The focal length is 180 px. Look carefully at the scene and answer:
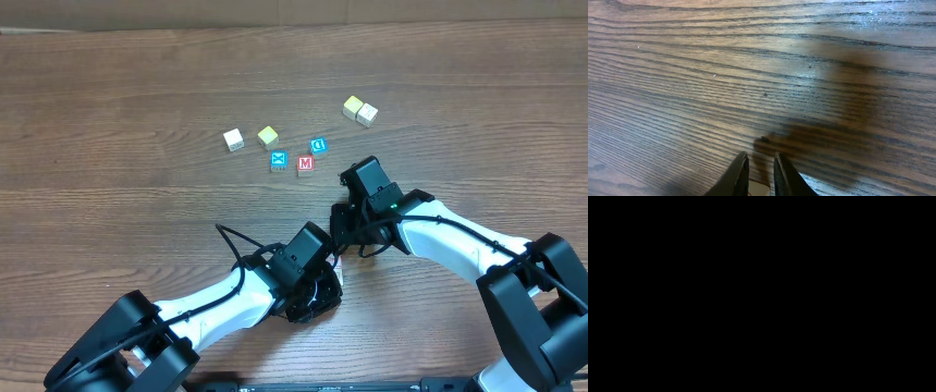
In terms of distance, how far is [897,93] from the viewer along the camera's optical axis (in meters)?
0.073

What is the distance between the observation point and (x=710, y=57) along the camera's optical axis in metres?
0.106

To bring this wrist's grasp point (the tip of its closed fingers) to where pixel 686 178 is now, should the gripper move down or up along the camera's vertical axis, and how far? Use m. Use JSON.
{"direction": "down", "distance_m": 0.029}

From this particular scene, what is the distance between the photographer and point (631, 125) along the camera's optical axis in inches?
6.00

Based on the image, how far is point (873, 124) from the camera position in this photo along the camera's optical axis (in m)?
0.078

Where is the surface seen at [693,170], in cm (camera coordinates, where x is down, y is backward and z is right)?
(5.5, -13.2, -5.1)

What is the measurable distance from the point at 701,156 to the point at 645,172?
76 millimetres

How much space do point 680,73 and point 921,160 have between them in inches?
5.37

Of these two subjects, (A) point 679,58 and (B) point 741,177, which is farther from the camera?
(A) point 679,58

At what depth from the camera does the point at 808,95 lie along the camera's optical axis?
87 mm

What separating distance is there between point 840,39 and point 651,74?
12.8 cm

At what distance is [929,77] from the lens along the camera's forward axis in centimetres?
6.8

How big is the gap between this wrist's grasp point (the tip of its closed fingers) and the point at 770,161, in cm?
1.1

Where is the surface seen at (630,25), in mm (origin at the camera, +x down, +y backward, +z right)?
(-53, -128, -96)

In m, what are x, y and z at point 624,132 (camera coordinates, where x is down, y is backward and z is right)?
(0.032, -0.159, -0.124)

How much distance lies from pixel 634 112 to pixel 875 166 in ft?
0.568

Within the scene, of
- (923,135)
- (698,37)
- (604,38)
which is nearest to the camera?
(923,135)

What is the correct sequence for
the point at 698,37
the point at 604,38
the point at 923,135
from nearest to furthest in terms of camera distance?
the point at 923,135 → the point at 698,37 → the point at 604,38

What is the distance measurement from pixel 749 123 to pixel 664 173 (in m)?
0.099

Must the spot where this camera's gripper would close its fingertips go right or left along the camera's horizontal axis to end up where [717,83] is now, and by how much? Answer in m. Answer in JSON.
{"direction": "left", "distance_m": 0.026}

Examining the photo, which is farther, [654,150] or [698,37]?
[654,150]

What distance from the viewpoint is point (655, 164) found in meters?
0.150

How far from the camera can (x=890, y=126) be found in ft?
0.249

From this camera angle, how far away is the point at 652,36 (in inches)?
4.79

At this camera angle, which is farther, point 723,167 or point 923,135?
point 723,167

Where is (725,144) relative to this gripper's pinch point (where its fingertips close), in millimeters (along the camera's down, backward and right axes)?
(-4, -20, -22)

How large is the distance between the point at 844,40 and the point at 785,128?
0.169ft
